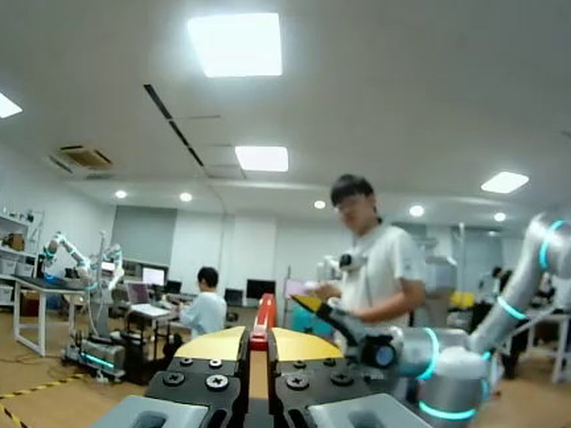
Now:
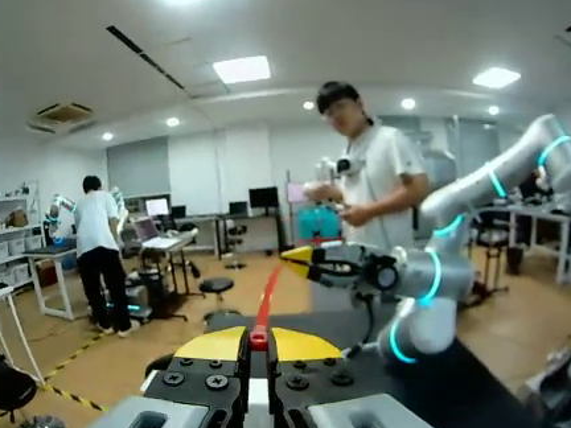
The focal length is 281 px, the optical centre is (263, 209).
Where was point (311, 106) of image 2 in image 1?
[322, 205]
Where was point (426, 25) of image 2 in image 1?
[441, 130]
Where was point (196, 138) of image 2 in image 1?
[205, 217]
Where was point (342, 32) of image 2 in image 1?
[362, 133]
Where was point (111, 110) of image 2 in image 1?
[130, 168]
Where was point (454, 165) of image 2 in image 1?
[455, 271]
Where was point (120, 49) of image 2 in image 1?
[152, 110]
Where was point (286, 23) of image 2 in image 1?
[310, 117]
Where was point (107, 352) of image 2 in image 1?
[70, 397]
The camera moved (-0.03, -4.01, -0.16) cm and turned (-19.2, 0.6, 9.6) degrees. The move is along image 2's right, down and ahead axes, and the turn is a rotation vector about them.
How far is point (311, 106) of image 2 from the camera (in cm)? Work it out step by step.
Match in image 1: (322, 205)
Lens distortion: too large to triangulate
Depth by eye ≈ 449.3 cm
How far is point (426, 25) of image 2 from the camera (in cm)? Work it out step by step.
Match in image 1: (441, 130)
Lens distortion: too large to triangulate
Depth by eye ≈ 196.6 cm
